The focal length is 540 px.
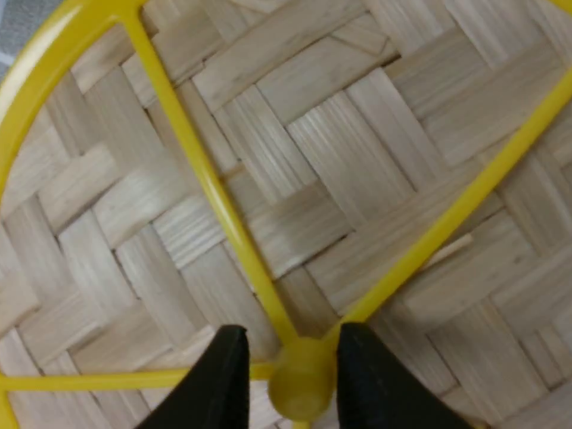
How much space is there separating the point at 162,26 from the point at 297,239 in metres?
0.065

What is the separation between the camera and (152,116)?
0.141 meters

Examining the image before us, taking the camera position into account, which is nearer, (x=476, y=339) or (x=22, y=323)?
(x=476, y=339)

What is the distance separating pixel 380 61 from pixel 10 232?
113mm

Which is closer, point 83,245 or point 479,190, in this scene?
point 479,190

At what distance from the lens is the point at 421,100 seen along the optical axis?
0.419 ft

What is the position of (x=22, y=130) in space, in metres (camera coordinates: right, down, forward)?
(-0.075, -0.024, 0.153)

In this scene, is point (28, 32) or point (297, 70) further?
point (28, 32)

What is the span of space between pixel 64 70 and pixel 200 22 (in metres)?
0.042

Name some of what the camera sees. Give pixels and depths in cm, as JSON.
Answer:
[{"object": "lid", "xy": [347, 149], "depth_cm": 13.1}]

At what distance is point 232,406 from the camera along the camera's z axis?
0.091 metres

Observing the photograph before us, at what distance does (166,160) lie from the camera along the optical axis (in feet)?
0.460

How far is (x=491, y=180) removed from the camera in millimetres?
123

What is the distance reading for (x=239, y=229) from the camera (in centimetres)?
13.4

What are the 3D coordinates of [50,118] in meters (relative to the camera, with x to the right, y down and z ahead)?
(-0.065, -0.027, 0.150)

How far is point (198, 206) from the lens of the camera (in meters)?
0.138

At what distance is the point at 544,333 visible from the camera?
127mm

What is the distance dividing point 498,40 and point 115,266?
11.0cm
